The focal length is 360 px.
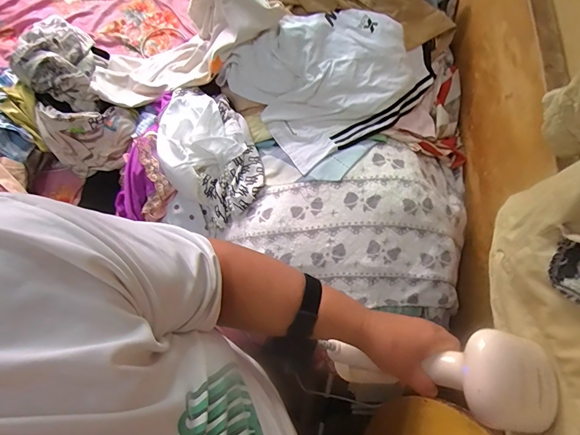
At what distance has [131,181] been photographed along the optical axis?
0.84 meters

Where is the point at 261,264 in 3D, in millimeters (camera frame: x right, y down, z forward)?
(-34, 55, 422)

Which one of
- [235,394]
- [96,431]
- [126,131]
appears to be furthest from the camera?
[126,131]

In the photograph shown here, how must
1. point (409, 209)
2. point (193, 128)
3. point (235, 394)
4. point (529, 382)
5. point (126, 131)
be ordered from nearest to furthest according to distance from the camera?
1. point (235, 394)
2. point (529, 382)
3. point (409, 209)
4. point (193, 128)
5. point (126, 131)

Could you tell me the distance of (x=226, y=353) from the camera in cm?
36.0

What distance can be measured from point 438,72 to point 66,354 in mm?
917

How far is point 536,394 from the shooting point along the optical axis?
38.0 centimetres

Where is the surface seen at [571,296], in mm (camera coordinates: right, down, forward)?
(299, 85, 396)

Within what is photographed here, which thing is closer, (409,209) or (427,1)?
(409,209)

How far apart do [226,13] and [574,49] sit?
641 millimetres

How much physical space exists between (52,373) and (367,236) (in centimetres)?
59.1

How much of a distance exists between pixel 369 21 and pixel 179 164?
0.50m

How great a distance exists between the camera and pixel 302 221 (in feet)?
2.40

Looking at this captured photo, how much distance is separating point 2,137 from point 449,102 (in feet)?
3.41

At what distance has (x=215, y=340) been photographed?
364 mm

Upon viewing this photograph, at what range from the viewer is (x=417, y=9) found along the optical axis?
78.8 cm

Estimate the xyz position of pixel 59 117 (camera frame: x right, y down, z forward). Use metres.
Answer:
(-0.519, -0.226, 0.785)

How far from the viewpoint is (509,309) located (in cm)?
47.8

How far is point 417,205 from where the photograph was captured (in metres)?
0.70

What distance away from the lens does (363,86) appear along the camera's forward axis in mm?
754

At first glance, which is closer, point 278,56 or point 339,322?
point 339,322

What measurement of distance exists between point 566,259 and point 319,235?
396 mm

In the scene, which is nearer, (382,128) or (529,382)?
(529,382)
